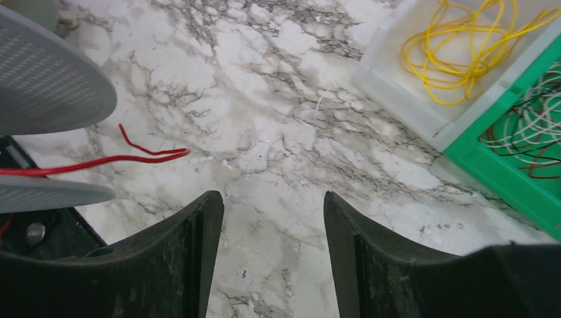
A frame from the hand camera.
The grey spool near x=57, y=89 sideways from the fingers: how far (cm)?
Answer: left: 12.3cm
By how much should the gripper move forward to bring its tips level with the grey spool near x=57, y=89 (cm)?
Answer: 5.3cm
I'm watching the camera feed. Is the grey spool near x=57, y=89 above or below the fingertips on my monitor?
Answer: above
